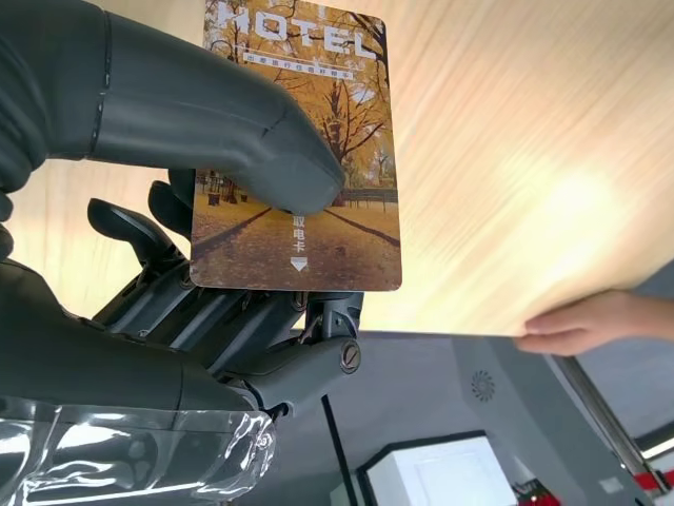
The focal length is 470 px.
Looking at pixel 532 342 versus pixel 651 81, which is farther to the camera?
pixel 532 342

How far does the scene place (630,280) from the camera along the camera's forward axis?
1.774 ft

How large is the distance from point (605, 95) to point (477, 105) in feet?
0.281

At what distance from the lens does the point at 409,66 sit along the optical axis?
0.783 feet

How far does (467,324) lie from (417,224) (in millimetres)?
213

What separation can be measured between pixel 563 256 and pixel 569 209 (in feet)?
0.268

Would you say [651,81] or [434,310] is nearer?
[651,81]

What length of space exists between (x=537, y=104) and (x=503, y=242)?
0.141 m

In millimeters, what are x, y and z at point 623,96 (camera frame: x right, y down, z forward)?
(178, -97, 292)

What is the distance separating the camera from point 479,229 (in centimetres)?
37.0

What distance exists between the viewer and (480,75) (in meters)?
0.254

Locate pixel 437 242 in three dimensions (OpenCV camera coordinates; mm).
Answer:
(78, -8, 367)

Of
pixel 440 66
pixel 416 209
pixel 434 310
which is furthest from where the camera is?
pixel 434 310

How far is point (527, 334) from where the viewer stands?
586mm

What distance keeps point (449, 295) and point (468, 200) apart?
13.4cm

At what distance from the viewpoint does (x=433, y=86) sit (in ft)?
0.828

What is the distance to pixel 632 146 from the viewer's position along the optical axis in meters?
0.336

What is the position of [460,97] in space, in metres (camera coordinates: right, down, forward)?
(0.069, -0.087, 0.262)

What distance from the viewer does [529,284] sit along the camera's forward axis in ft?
1.557

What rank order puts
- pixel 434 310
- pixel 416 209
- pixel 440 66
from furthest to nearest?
1. pixel 434 310
2. pixel 416 209
3. pixel 440 66

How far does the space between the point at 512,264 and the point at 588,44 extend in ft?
0.709

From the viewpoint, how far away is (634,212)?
0.415 metres
